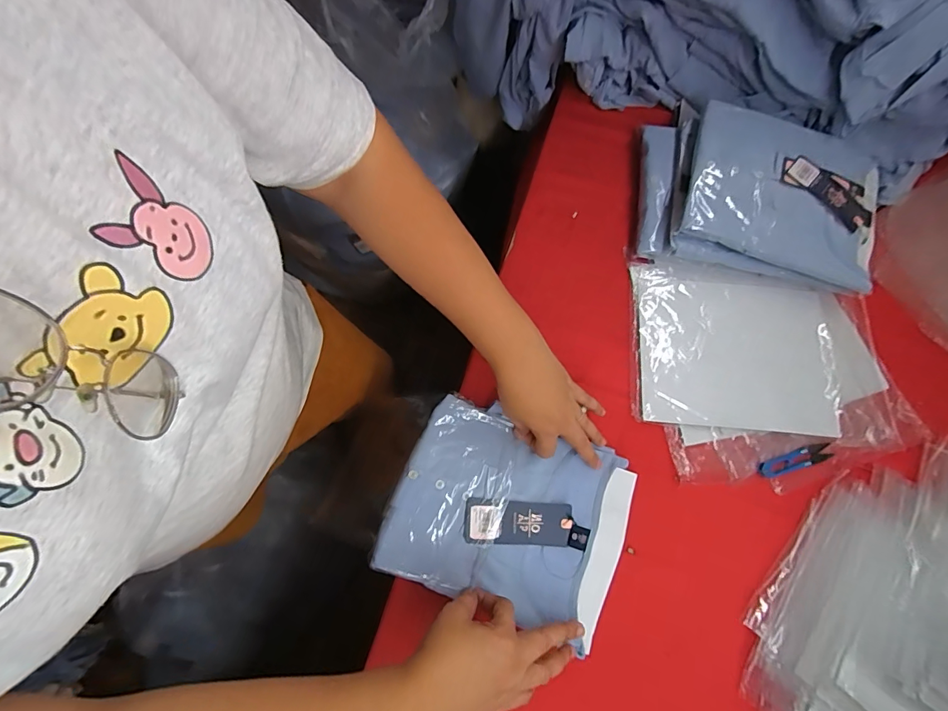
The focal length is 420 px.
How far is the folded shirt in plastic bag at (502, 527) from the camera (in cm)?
48.8
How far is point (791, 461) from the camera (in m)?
0.526
